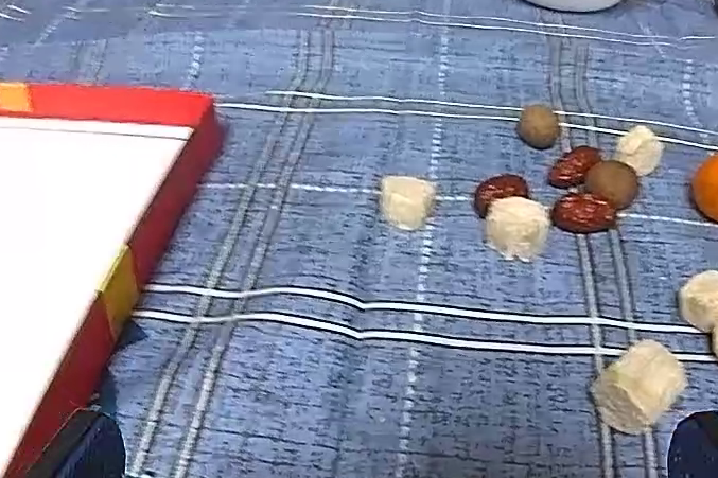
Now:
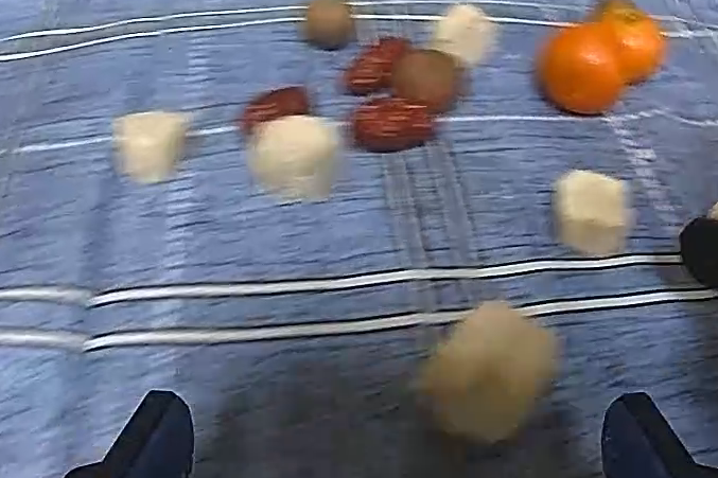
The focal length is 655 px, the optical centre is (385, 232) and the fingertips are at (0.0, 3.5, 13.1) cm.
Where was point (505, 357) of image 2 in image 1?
[648, 383]
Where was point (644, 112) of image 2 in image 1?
out of view
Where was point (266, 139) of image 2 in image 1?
[494, 211]
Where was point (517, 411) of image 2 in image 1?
[651, 418]
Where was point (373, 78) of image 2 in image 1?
[572, 177]
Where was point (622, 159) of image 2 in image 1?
out of view
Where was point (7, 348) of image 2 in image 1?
[293, 329]
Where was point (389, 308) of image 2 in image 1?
[573, 341]
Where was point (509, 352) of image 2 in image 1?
[651, 380]
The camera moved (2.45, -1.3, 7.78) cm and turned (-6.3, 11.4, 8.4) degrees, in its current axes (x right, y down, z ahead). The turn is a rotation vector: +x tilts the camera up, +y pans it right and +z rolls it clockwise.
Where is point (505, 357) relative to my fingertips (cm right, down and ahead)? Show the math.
Same point in image 1: (648, 383)
Lens distortion: too large to triangulate
Depth by eye ≈ 13.8 cm
Right of the camera = (x - centre x) × depth / focal length = (505 - 385) × 13.8 / 655 = 2.5 cm
Down from the camera = (y - centre y) × depth / focal length = (357 - 232) × 13.8 / 655 = 2.6 cm
Offset = (right, down, depth) - fingertips = (2.5, 2.6, 13.8) - (0.0, 3.5, 13.1) = (2.5, -0.9, 0.7) cm
If I closed now, would that point be between the fingertips? maybe
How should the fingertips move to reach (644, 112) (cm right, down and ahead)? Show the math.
Same point in image 1: out of view, so can't triangulate
Depth by eye ≈ 23.8 cm
Right of the camera ≈ 10.1 cm
Down from the camera ≈ -4.7 cm
Offset = (right, down, depth) - fingertips = (10.1, -4.7, 23.8) - (0.0, 3.5, 13.1) = (10.1, -8.2, 10.7) cm
If I closed now, would that point be between the fingertips? no
